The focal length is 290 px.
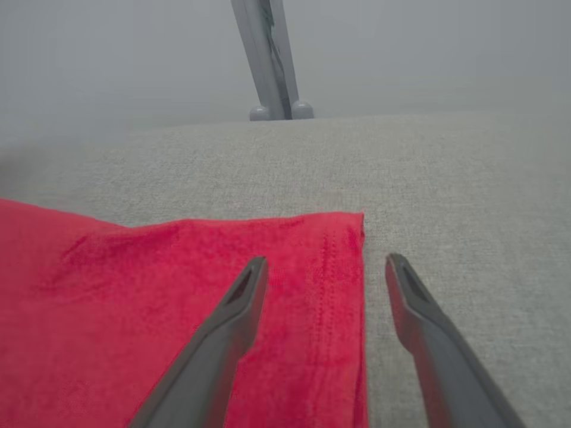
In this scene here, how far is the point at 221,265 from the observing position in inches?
5.57

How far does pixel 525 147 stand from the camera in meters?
0.17

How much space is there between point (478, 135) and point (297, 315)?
178mm

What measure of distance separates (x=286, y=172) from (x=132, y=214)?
0.10 m

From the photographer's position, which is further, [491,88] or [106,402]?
[491,88]

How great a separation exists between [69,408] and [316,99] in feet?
1.65

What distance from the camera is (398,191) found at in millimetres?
164

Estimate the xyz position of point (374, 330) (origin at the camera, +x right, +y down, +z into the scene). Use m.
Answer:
(0.035, 0.046, 0.110)

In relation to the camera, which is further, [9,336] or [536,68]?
[536,68]

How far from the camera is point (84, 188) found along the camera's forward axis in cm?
22.5

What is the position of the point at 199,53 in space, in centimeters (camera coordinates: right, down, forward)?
(-13.3, -25.0, 49.7)

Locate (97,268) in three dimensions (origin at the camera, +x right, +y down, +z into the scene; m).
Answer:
(-0.087, 0.026, 0.144)

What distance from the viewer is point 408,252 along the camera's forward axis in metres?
0.13

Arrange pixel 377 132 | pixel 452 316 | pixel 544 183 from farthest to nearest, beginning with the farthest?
pixel 377 132 → pixel 544 183 → pixel 452 316

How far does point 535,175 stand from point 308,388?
0.563 ft

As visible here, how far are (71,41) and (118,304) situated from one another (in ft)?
1.86

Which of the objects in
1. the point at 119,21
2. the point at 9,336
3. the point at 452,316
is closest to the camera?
the point at 452,316

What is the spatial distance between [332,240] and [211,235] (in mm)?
60

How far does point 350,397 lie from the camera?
9.1cm

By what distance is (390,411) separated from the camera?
3.54 inches

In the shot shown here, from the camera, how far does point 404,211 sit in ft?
0.50

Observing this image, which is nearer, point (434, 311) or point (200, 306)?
point (434, 311)

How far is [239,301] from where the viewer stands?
0.270ft
